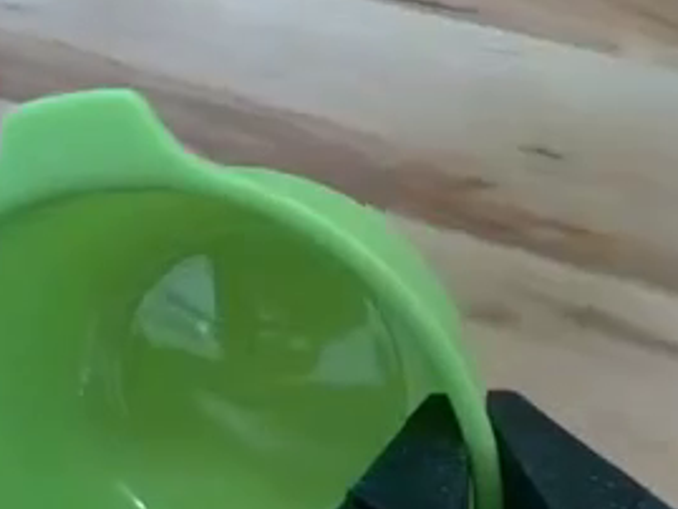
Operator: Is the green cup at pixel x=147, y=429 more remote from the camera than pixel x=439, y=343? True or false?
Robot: True.
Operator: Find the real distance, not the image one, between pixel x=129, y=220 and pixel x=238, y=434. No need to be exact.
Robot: 4 cm.
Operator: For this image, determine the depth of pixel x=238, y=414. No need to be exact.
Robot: 15 cm.
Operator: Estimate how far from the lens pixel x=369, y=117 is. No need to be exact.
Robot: 18 cm.
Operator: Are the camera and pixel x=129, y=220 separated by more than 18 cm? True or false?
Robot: False.
